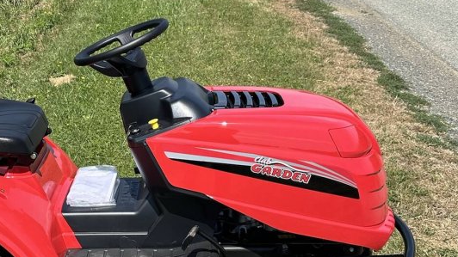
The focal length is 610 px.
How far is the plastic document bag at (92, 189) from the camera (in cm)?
304.9
